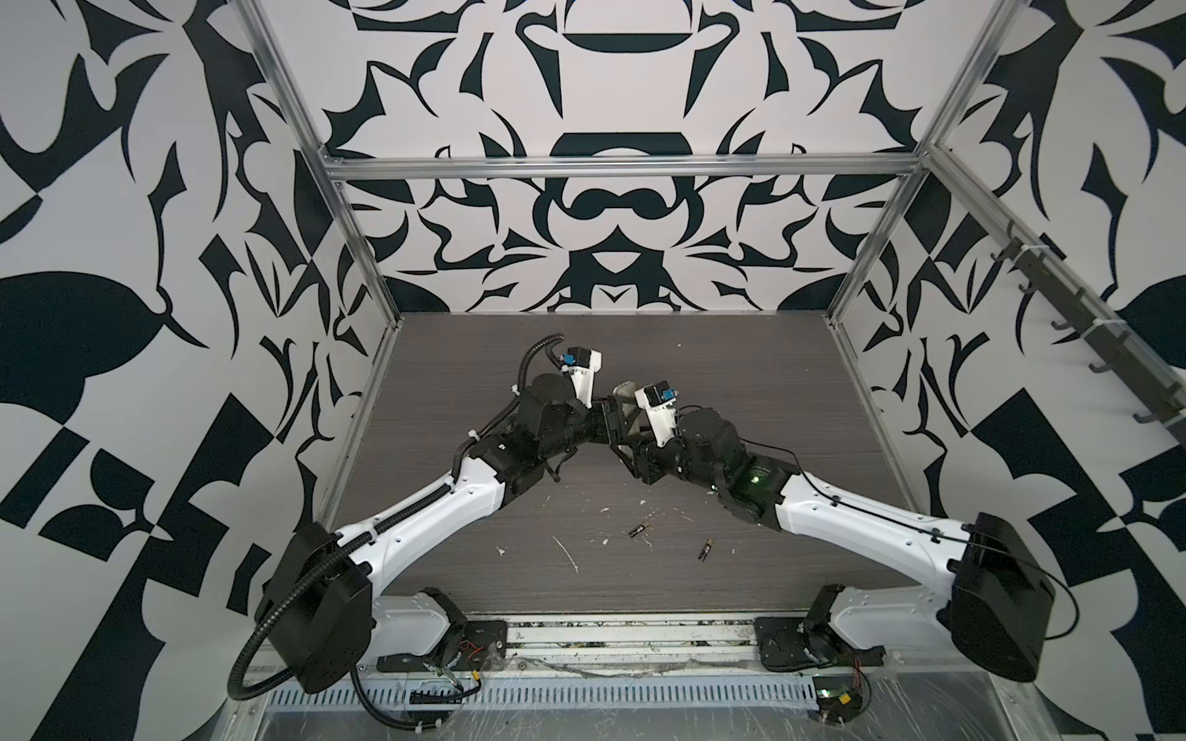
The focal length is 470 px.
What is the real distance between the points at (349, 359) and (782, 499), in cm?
92.1
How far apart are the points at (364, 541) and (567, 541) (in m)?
0.484
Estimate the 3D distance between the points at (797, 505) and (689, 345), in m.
0.663
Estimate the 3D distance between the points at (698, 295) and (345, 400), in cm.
89.3
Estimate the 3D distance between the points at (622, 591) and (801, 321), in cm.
82.8
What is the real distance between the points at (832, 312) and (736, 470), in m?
0.832
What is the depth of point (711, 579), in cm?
82.6
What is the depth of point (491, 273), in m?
1.174
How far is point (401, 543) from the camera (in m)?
0.458
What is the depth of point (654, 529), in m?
0.880
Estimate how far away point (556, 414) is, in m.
0.602
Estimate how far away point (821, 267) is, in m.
1.174
